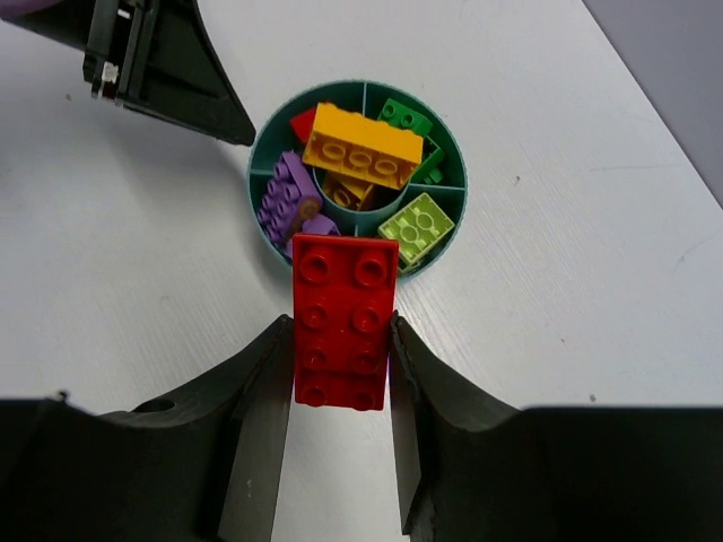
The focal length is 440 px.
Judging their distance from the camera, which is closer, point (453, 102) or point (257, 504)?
point (257, 504)

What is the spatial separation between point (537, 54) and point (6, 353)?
1.777 ft

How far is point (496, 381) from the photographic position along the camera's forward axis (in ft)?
1.24

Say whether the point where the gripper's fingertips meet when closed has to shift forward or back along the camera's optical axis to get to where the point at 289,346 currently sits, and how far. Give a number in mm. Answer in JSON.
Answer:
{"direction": "back", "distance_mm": 20}

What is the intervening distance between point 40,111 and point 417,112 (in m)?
0.33

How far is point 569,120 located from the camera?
425 millimetres

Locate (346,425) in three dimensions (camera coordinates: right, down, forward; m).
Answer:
(-0.013, 0.120, 0.361)

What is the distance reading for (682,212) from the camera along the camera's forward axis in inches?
16.55

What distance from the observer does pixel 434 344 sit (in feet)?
1.24

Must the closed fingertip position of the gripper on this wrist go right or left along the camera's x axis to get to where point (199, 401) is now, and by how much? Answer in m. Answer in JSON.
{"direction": "left", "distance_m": 0.022}

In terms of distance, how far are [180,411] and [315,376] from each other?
0.256 ft

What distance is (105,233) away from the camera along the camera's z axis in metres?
0.37

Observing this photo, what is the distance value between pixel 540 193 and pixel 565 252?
2.32 inches

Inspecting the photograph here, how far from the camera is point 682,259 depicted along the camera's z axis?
413 millimetres

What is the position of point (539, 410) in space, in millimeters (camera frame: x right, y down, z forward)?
(14, 10, 35)

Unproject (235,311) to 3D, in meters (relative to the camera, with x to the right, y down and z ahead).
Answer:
(-0.105, 0.028, 0.368)

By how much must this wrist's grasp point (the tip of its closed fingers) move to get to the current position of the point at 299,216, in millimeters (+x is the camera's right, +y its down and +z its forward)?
(-32, -54, 123)

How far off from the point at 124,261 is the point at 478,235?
1.000ft

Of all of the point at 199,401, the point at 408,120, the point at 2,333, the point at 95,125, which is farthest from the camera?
the point at 95,125

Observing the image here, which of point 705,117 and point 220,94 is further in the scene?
point 705,117

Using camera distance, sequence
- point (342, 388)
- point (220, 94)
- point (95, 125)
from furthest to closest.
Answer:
1. point (95, 125)
2. point (220, 94)
3. point (342, 388)

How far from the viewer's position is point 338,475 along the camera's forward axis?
0.35m

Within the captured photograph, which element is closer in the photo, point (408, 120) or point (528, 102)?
point (408, 120)

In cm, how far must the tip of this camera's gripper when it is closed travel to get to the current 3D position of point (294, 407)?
23.2

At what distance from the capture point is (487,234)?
39.9 cm

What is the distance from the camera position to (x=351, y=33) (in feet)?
1.38

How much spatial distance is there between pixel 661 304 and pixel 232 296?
1.266ft
